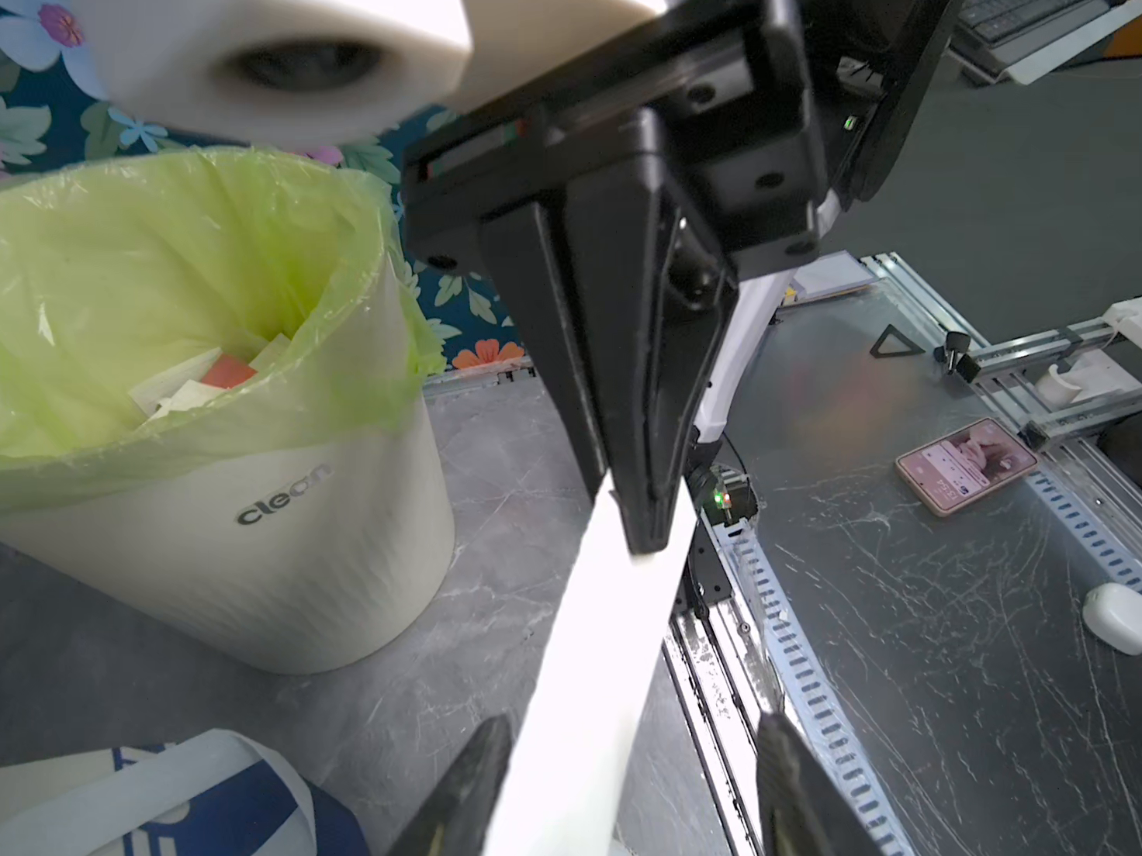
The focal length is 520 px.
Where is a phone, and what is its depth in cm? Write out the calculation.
Location: (980, 457)
Edge pixels: (951, 434), (984, 495)
Size in pixels = sqrt((984 - 951)^2 + (495 - 434)^2) = 69 px
Real size: about 7.8 cm
Depth = focal length * real size / size in pixels = 520 * 7.8 / 69 = 58.8 cm
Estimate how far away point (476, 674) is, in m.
0.455
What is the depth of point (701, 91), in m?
0.108
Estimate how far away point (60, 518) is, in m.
0.233
